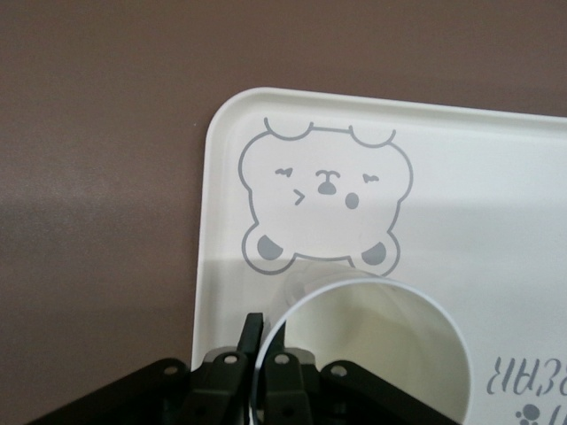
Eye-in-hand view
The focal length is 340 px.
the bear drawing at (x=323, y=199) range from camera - 20.2 centimeters
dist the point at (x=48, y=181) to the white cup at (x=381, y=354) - 21.1 centimeters
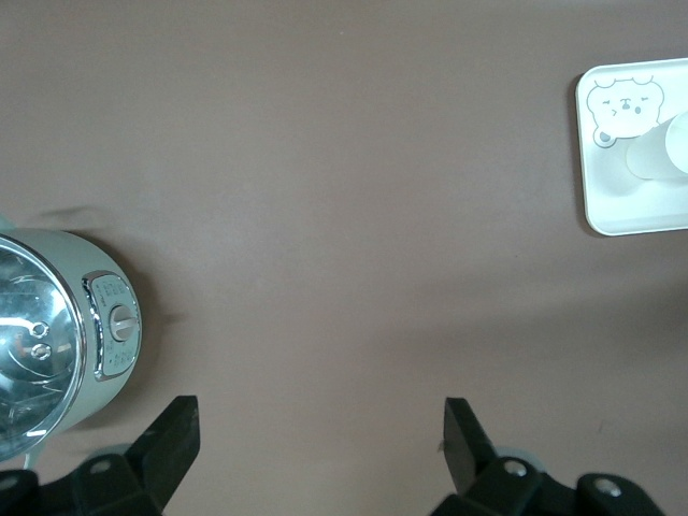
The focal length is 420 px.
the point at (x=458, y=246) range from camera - 55.0 centimeters
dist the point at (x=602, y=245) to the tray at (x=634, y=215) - 5.8 centimeters
